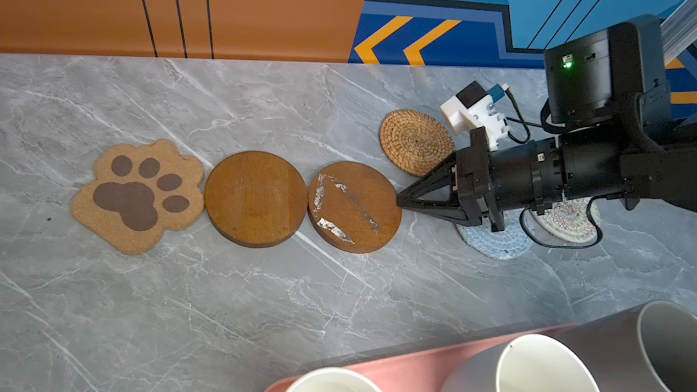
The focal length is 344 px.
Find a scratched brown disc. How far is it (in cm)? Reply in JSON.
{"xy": [354, 206], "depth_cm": 38.7}
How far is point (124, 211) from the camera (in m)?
0.34
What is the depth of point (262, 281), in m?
0.34
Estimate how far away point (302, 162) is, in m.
0.41
